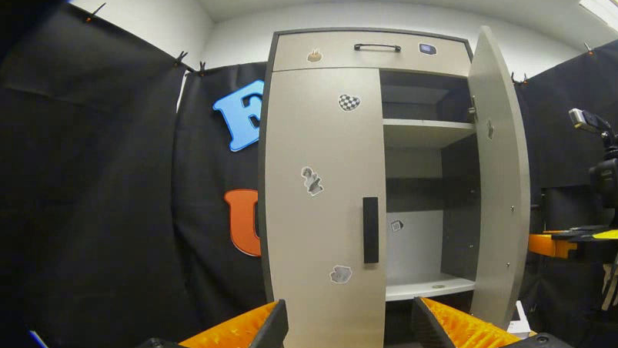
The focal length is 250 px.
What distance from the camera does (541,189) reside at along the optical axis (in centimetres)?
77.6

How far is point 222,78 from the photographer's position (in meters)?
1.136

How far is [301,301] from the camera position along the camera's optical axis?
461 mm

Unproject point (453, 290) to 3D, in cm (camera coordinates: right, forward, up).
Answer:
(32.4, 43.3, -30.3)

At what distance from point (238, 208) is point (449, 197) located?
2.710 feet

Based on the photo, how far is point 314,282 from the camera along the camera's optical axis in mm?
465

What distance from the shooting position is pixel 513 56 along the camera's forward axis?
100.2 cm

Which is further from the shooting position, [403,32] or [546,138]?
[546,138]

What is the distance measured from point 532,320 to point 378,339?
1.015 meters

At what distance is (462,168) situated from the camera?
569 mm

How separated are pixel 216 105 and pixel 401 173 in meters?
0.921

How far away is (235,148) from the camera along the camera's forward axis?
106.7 cm

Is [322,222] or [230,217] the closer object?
[322,222]

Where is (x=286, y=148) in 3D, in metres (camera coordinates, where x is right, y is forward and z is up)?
(-0.047, 0.502, 0.058)

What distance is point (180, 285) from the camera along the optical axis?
933 mm

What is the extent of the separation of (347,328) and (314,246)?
235 millimetres

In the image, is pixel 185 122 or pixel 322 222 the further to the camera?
pixel 185 122

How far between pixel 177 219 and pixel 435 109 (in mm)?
1166

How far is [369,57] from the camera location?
52.0 cm

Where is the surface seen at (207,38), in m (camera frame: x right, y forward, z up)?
(-0.773, 1.410, 1.097)

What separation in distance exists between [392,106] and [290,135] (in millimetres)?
381
